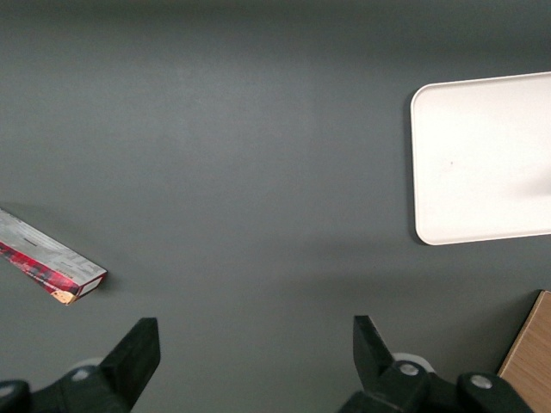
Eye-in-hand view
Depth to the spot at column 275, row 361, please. Maybe 61.4 cm.
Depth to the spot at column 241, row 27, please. Maybe 52.7 cm.
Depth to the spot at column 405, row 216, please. Maybe 57.1 cm.
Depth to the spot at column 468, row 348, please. Maybe 60.8 cm.
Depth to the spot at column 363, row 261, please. Maybe 58.4 cm.
